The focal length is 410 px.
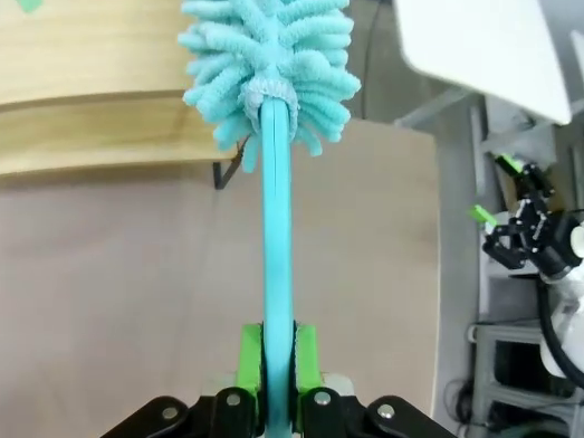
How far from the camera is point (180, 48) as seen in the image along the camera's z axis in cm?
26.8

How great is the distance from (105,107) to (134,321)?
30.3 centimetres

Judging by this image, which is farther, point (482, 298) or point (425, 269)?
point (482, 298)

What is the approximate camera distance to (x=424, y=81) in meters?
1.833

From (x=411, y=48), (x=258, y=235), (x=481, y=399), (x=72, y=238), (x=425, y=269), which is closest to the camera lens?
(x=72, y=238)

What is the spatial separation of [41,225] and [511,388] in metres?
1.877

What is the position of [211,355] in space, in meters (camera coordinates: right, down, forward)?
(-0.118, 0.203, 0.570)

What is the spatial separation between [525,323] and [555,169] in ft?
4.210

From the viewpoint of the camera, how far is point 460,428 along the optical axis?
174.4 centimetres

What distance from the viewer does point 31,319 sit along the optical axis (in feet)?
1.611

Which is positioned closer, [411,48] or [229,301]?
[229,301]

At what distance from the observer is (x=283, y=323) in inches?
4.99

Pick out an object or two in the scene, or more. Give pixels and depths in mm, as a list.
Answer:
- teal fluffy duster (268, 49): 132 mm

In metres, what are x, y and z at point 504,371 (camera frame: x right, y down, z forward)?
(1.032, 0.721, 1.678)

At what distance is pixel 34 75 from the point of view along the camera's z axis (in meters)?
0.231

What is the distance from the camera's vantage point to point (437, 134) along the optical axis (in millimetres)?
1941

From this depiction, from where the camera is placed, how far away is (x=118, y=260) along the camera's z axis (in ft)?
1.795

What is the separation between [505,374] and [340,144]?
5.343 ft
